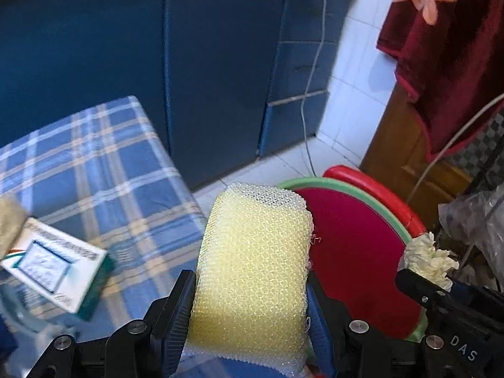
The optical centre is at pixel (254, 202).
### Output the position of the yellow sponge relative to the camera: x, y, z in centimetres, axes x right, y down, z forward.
(-0.1, 4.1, 9.7)

